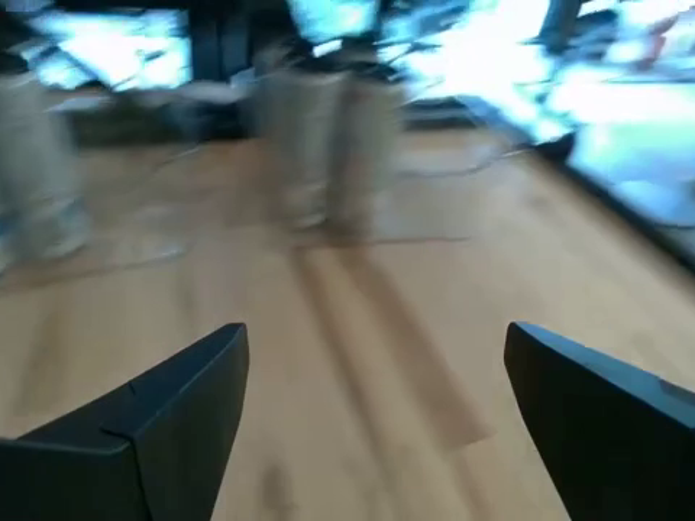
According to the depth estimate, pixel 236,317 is 381 millimetres from the camera.
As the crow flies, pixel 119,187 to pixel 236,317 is 229 millimetres.
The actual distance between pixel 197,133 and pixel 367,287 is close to 326 millimetres.
